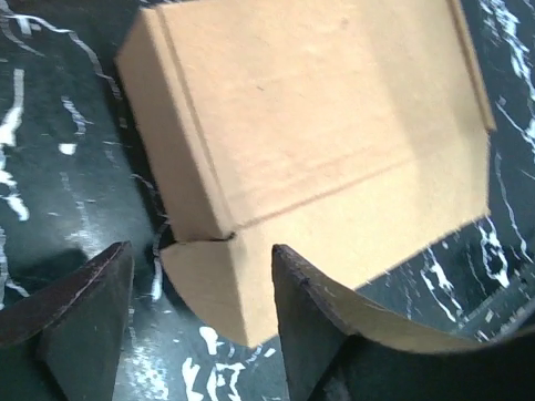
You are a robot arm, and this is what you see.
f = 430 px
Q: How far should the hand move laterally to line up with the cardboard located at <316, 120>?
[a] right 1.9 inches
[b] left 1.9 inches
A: a
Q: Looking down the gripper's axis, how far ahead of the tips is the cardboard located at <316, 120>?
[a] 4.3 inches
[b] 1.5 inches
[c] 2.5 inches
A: c
